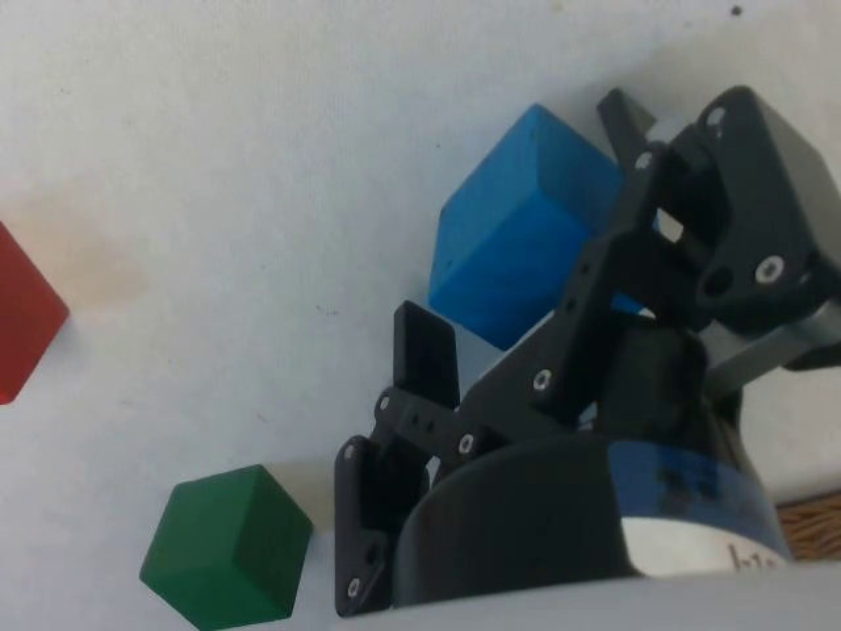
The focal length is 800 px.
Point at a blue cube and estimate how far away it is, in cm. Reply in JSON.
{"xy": [515, 226], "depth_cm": 20.7}
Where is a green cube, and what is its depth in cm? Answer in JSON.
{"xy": [226, 552], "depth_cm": 33.3}
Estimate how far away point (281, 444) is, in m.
0.355
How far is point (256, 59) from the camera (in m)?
0.237
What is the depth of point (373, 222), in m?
0.271
